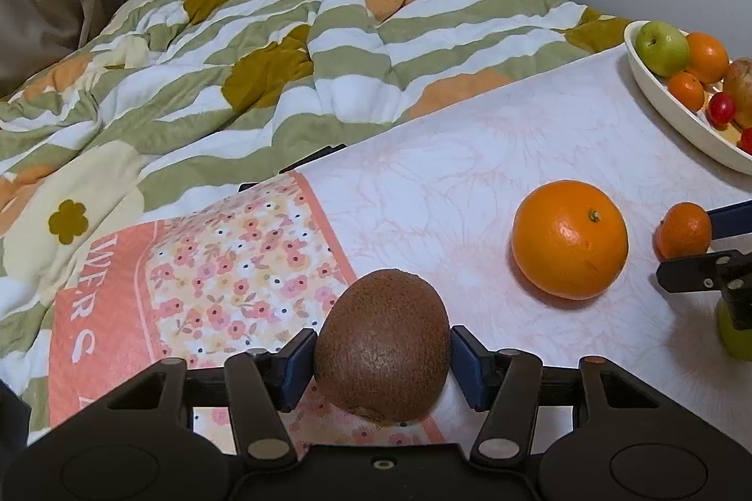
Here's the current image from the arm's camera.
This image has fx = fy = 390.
**Question:** Does a tool sliding straight from the kiwi to the tangerine near <568, 231> move toward the image's left edge?
**Answer:** no

**Question:** Suppose the green fruit near <661, 45> and the kiwi swapped spots. In the image, which side of the green fruit near <661, 45> would the kiwi then be on: right or left?
**Answer:** right

**Question:** In a top-to-bottom list of what's in the photo, would the green fruit near <661, 45> be placed after the kiwi?
**Answer:** no

**Question:** If a waterline drawn on the image rose steadily from its bottom edge, which of the kiwi or the green fruit near <661, 45> would it reach last?
**Answer:** the green fruit

**Question:** In an unaltered print of this photo, which half, right or left, should you tell a friend to check for the part of the plate near <693, 125>?
**Answer:** right

